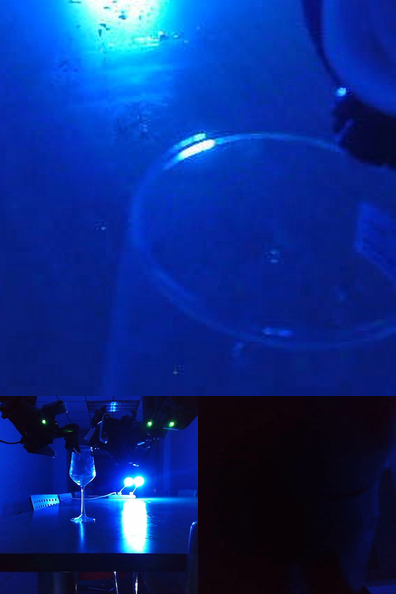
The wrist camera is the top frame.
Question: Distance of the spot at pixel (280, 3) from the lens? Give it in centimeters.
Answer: 67.5 cm

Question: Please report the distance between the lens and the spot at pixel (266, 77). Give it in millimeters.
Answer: 568 mm

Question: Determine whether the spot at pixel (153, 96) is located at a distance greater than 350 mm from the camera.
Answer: yes

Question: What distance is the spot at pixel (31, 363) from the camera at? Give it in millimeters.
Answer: 341 mm

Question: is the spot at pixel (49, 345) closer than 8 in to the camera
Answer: no

